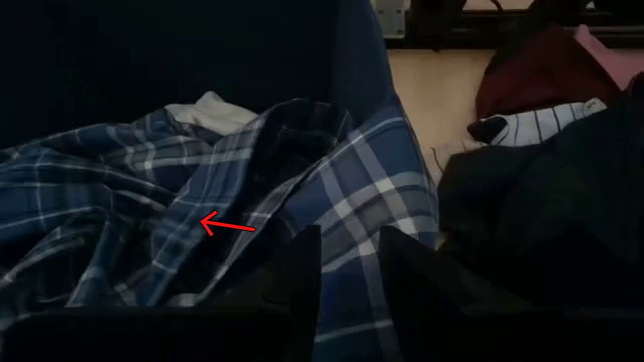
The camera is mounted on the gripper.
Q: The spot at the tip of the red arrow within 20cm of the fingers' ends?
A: yes
